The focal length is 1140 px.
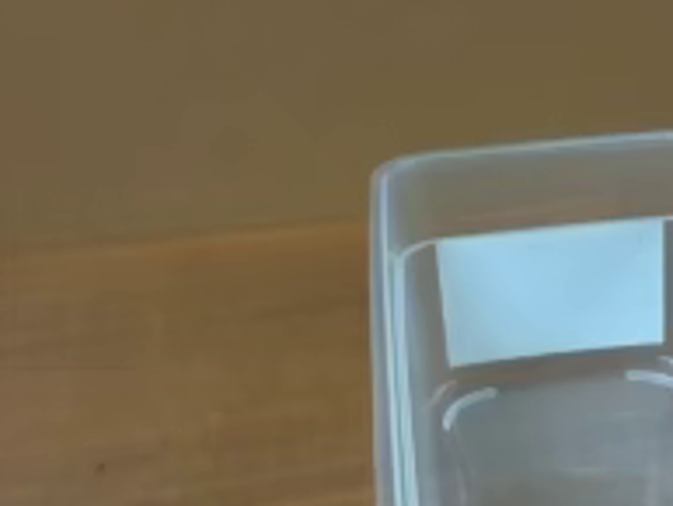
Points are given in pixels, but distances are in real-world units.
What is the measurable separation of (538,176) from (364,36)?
194 millimetres

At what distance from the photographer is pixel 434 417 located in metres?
0.444

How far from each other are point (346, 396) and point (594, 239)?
12.0 centimetres

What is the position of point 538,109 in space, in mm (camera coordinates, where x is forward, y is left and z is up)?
(605, -109, 76)

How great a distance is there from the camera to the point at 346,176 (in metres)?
0.624

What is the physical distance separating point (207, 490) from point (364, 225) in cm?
22.9

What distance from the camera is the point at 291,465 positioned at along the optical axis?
432 millimetres

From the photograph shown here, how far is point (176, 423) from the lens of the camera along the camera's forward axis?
0.470 meters

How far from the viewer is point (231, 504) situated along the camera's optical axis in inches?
16.33

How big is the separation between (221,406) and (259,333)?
0.192 feet

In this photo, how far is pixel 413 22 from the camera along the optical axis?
58.6 cm

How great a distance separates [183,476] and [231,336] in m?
0.102

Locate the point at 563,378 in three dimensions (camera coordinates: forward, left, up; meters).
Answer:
(0.451, -0.092, -0.051)

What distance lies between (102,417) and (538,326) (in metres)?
0.180

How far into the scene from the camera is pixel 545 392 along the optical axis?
448 mm

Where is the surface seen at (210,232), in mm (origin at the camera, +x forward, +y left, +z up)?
(635, 63, 10)

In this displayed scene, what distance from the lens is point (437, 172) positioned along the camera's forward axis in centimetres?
42.0

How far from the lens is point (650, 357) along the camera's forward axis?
0.448m
